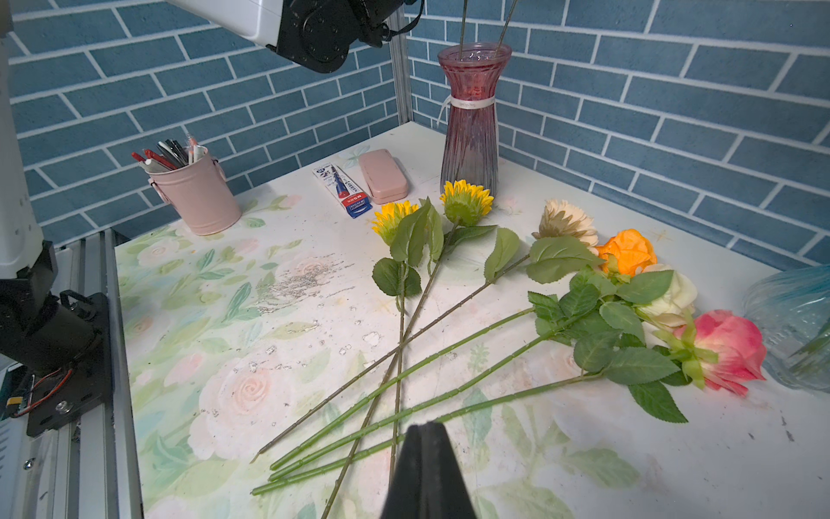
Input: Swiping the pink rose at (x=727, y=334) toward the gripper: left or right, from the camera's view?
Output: left
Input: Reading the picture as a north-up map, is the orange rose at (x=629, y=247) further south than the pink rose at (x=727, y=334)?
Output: no
